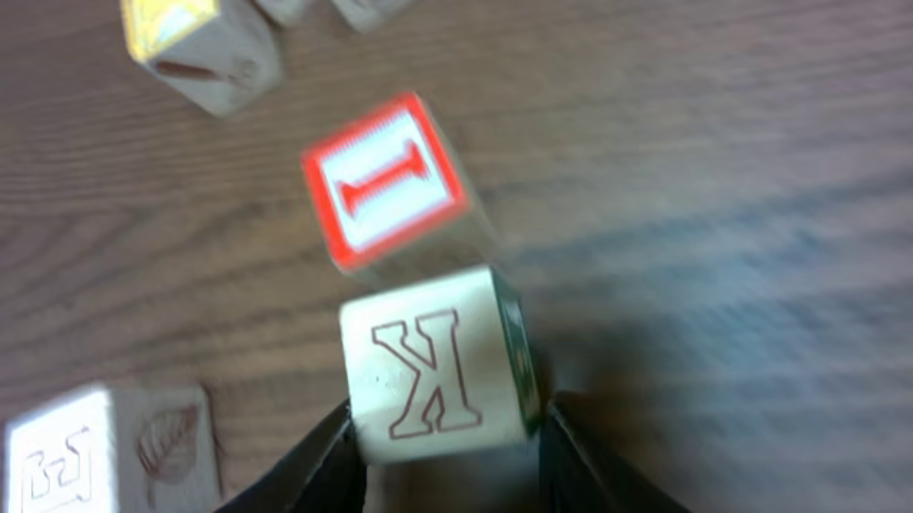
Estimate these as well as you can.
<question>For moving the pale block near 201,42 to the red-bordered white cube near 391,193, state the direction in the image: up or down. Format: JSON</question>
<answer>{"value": "down"}</answer>
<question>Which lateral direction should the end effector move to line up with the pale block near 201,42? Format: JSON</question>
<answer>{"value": "left"}</answer>
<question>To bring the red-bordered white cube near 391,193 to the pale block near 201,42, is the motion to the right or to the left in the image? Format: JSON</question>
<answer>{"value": "left"}</answer>
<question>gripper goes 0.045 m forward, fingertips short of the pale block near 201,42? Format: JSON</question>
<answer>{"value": true}</answer>
